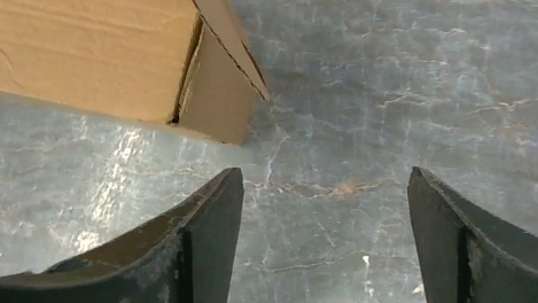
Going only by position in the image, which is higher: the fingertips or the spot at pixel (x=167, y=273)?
the fingertips
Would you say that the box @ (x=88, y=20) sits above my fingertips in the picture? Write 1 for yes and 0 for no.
1
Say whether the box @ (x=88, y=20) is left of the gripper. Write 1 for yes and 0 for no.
1
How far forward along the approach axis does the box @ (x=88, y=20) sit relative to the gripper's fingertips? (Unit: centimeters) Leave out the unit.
6.1
